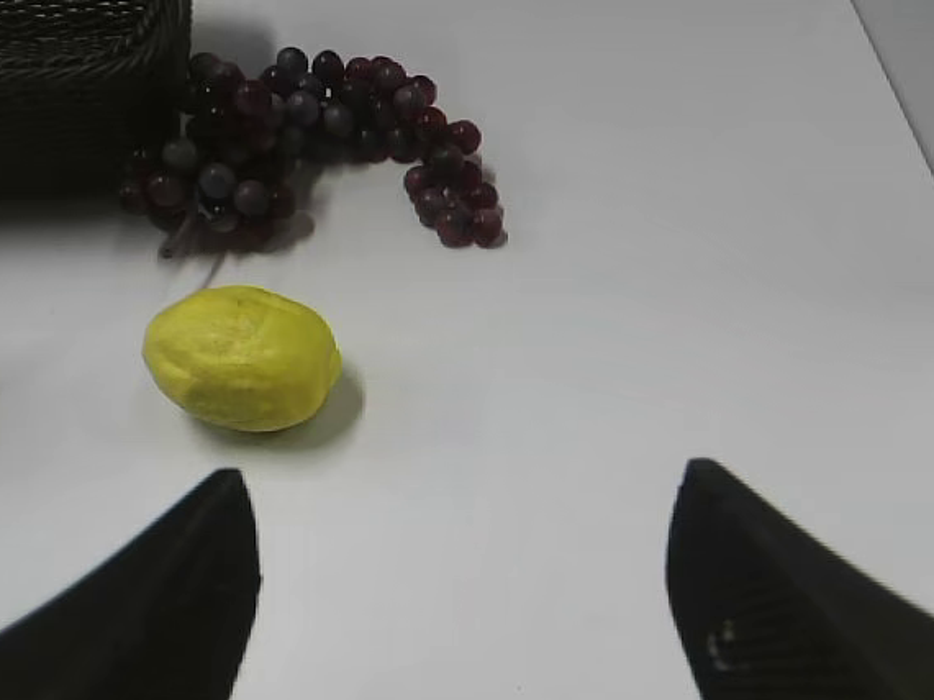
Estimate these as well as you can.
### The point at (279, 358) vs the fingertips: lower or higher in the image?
higher

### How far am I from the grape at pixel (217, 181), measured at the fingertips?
31.9 cm

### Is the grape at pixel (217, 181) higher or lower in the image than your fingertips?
higher

